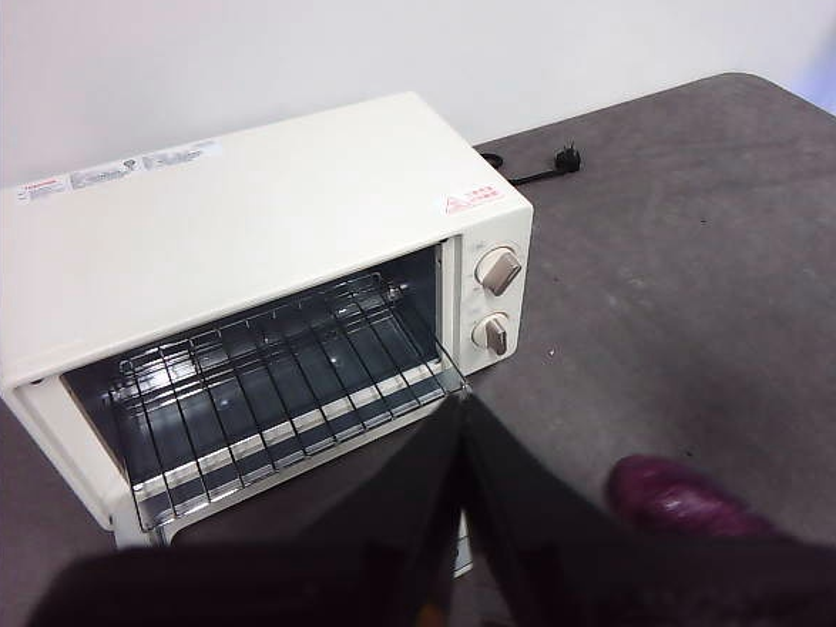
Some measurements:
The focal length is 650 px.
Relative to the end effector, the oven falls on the left.
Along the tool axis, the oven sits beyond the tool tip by 10.7 inches.
